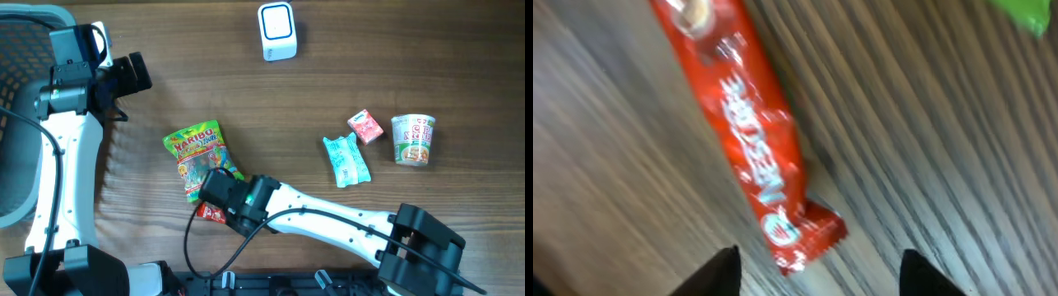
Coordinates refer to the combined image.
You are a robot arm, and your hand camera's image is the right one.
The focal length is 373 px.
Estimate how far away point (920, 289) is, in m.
0.08
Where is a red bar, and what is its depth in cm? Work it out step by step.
Pixel: (743, 121)
Edges: (696, 100), (769, 61)
Size in pixels = sqrt((769 - 696)^2 + (100 - 61)^2) = 83 px
Physical size ≈ 2.9 cm
Distance = focal length * physical size / size in pixels = 373 * 2.9 / 83 = 13.0 cm
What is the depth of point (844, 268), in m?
0.16
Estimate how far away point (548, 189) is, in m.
0.15
